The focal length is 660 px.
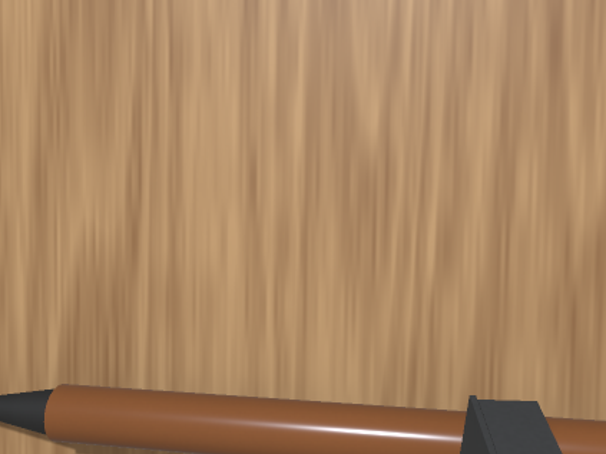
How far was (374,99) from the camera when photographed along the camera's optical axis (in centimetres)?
11.6

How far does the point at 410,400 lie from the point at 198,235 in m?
0.049

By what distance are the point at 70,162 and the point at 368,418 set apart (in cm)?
7.3

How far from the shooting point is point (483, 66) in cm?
11.2

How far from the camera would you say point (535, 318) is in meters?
0.113

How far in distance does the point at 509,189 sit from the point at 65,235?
8.3 cm

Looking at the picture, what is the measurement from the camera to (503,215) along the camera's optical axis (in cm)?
11.3

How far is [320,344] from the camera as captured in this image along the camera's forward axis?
0.119 m

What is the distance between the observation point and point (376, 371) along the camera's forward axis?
0.118 metres

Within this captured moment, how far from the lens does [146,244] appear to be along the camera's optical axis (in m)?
0.125

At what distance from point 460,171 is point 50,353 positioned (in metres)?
0.086

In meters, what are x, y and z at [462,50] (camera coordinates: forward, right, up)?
(0.113, 0.027, 0.030)

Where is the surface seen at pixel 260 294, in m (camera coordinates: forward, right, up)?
(0.121, -0.008, -0.012)

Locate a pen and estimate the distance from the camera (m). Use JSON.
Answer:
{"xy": [367, 436], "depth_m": 0.108}

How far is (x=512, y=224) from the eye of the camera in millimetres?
113
